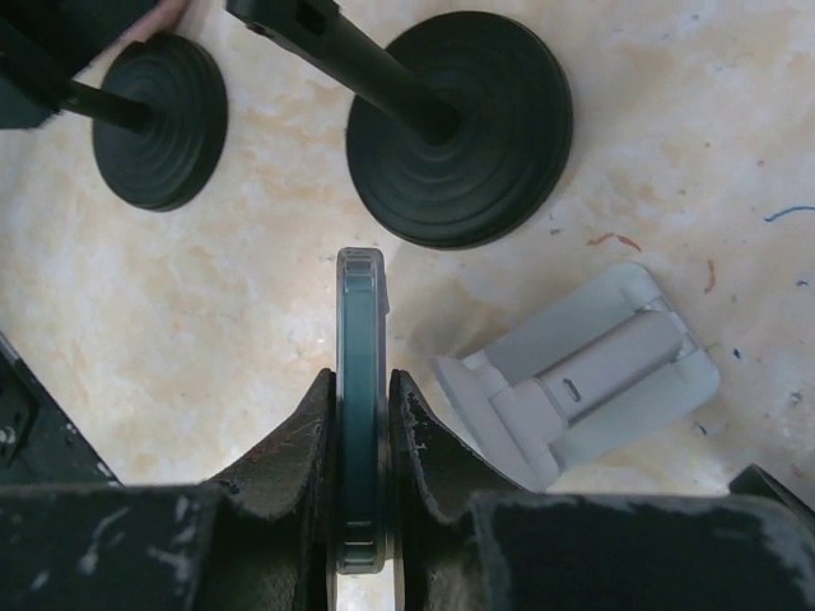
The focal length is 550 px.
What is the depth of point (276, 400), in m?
0.326
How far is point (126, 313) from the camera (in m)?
0.384
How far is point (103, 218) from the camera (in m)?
0.394
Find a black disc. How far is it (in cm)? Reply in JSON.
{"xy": [157, 162], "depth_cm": 34.3}
